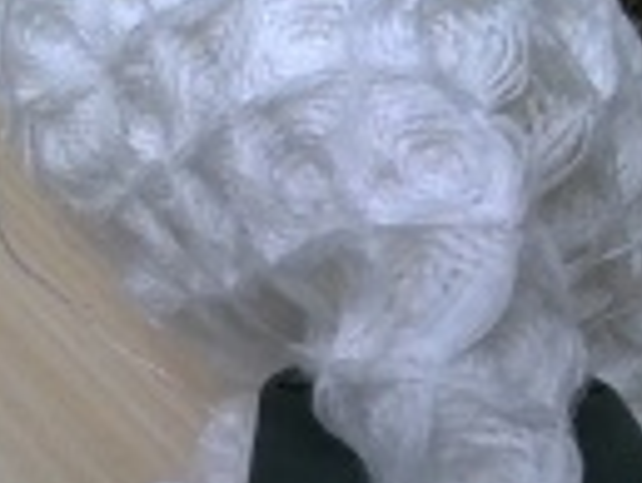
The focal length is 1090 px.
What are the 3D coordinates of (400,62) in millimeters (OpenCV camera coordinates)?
(6, -14, 87)

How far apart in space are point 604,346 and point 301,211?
0.037m

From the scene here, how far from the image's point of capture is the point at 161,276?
98 mm

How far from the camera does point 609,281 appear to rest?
0.099 metres

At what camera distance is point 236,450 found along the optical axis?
107 millimetres

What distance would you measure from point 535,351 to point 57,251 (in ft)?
0.400

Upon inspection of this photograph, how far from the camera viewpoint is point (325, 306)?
8.8 centimetres

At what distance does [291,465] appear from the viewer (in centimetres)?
8.1

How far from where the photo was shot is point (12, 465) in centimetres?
16.3

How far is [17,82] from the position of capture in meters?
0.096

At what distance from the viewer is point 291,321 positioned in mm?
93

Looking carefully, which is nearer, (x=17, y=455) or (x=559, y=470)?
(x=559, y=470)

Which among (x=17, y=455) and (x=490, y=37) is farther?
(x=17, y=455)

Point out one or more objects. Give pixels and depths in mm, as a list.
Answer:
- white cloth (390,191): 84 mm

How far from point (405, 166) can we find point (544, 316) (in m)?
0.017

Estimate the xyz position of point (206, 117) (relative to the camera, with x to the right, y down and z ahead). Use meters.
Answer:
(-0.009, -0.010, 0.089)

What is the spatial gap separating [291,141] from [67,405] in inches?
3.84
